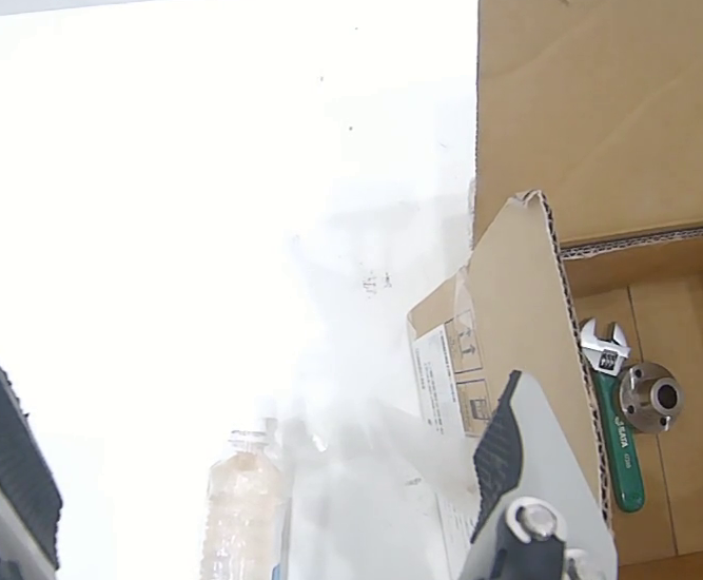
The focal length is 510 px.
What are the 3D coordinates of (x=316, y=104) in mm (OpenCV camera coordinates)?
(-33, -169, 486)

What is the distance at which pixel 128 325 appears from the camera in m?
0.411

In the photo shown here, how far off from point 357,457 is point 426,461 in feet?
0.183

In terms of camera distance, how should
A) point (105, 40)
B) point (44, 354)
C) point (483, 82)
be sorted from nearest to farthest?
point (483, 82)
point (44, 354)
point (105, 40)

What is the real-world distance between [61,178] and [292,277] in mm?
235

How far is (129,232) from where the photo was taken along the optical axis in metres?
0.434

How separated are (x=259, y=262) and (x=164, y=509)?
226 mm

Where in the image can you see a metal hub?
(655, 398)

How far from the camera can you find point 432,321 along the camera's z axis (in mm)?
375

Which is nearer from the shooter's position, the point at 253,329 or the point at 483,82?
the point at 483,82

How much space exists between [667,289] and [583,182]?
0.250 m

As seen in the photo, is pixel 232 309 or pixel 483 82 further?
pixel 232 309

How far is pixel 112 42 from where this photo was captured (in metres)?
0.480

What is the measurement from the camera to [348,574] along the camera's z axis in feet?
1.271

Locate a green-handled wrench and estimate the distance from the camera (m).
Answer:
[621,436], 0.438 m

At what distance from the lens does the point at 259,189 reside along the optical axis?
46.2 cm

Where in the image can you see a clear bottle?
(236, 551)

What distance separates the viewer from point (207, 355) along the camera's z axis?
415 mm

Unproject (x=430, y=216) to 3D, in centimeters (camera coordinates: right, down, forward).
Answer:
(6.8, -6.3, 47.3)

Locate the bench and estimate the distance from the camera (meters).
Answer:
(147, 158), 0.455 meters

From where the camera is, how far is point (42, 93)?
0.457 metres
